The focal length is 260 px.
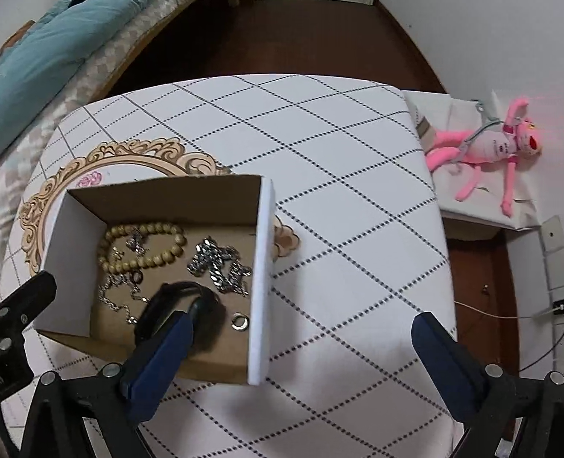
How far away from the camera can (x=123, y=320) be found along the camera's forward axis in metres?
0.19

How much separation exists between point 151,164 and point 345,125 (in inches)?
8.55

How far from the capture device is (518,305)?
48.9cm

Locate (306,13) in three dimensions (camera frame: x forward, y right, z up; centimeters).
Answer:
(132.9, 12.8, 146.4)

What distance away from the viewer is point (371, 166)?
0.25 m

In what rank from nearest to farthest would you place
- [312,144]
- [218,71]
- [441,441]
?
[441,441]
[312,144]
[218,71]

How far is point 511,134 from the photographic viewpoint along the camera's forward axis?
0.44 m

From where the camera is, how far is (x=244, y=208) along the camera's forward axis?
0.638 feet

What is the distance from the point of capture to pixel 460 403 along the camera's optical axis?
0.06 meters

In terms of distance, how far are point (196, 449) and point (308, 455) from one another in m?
0.09

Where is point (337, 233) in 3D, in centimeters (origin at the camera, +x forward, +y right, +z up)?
(21.9, 4.6, -0.4)

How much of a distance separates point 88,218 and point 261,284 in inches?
7.37

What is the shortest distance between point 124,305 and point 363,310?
205 millimetres

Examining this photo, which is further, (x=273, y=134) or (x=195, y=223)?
(x=273, y=134)

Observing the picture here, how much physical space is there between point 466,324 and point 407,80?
3.509 ft

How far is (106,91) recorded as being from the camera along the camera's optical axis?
0.49 m

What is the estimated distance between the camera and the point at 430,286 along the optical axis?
195 millimetres

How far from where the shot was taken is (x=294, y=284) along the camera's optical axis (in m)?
0.20

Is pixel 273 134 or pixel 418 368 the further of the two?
pixel 273 134

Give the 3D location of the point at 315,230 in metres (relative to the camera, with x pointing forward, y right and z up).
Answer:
(0.221, 0.028, -0.001)

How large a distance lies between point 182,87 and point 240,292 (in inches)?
11.50

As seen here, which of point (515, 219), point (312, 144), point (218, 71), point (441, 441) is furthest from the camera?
point (218, 71)

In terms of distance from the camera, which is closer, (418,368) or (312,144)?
(418,368)
